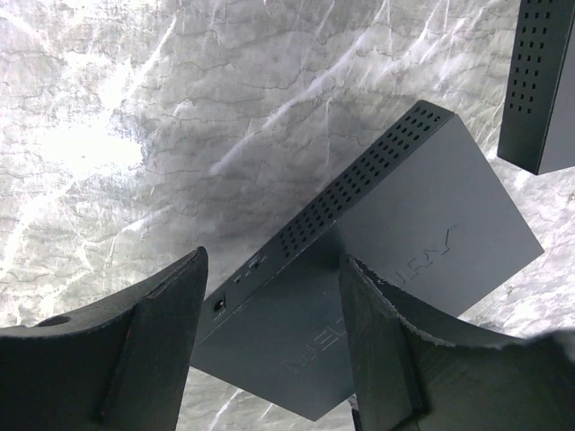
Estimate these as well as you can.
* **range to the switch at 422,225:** 14.9 centimetres.
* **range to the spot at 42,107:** 12.4 centimetres.
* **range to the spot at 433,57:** 14.1 centimetres.
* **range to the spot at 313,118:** 14.4 centimetres.
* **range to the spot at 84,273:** 16.0 centimetres.
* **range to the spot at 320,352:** 17.7 centimetres.
